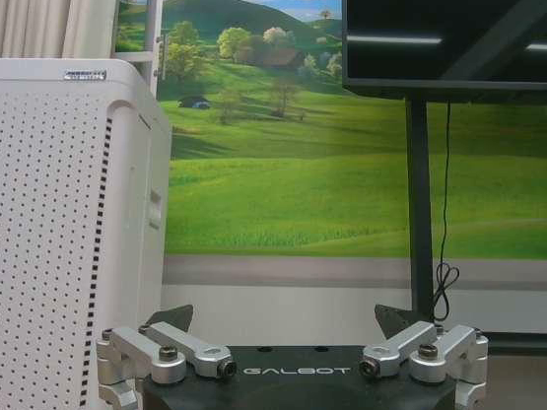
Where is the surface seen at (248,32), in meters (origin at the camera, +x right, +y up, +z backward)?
(-0.077, 0.536, -1.227)

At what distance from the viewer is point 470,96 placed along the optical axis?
94.0cm

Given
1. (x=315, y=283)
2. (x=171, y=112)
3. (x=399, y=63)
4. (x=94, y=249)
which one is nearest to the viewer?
(x=94, y=249)

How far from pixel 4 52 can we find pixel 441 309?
4.547 ft

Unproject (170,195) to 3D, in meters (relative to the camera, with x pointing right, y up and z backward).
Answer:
(-0.297, 0.026, -1.120)

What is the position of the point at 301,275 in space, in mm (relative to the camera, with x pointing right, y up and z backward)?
(76, -197, -1074)

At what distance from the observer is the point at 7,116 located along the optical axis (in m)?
0.616

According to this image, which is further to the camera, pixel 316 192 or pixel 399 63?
pixel 316 192

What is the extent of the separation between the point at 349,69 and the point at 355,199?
14.44 inches

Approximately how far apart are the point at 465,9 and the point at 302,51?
1.491 feet

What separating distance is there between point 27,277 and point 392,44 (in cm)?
87.6

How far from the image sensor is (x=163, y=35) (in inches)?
48.40

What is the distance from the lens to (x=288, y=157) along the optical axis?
114.3 centimetres

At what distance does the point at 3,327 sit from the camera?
0.552 m

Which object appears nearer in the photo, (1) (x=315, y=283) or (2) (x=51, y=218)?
(2) (x=51, y=218)

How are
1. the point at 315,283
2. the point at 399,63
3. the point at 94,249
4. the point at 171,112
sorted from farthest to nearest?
the point at 171,112 > the point at 315,283 > the point at 399,63 > the point at 94,249

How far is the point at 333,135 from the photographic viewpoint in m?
1.153

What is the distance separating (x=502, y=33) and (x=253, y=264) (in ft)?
2.724

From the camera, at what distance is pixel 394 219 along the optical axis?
110.0 centimetres

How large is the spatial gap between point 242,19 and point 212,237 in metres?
0.690

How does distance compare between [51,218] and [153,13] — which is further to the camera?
[153,13]

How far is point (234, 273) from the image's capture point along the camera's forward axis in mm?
1079

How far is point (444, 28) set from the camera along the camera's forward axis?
3.041 ft
